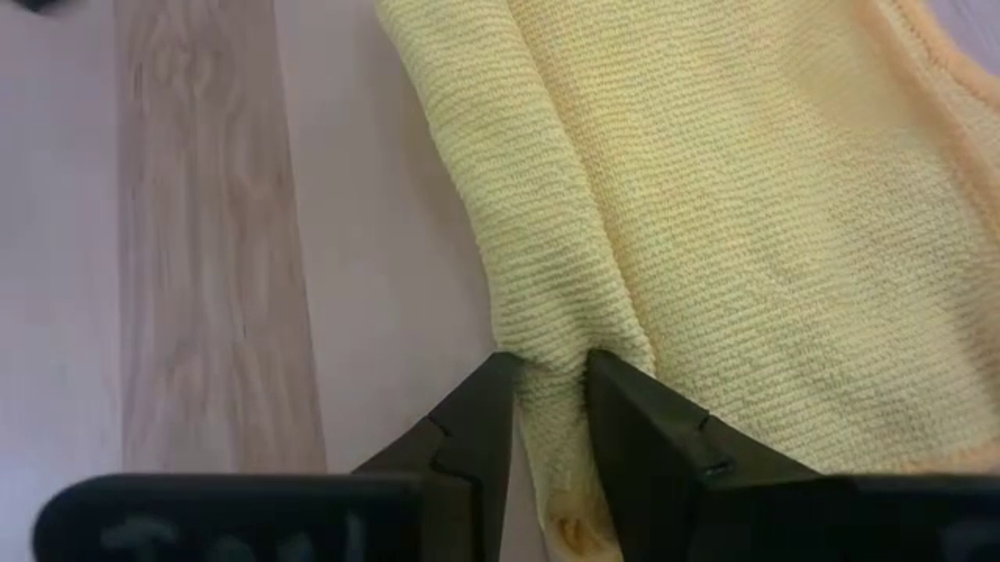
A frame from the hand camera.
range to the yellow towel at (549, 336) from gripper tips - 1.4 centimetres
